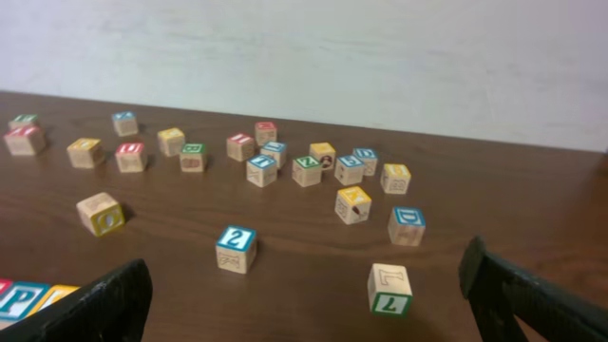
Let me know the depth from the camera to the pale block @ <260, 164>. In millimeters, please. 405 millimeters
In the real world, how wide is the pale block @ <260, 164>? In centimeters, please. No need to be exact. 4 centimeters
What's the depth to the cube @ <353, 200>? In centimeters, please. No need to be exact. 35 centimeters
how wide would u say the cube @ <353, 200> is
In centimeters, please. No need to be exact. 4 centimeters
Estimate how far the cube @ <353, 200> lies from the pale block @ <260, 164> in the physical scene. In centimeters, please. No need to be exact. 13 centimeters
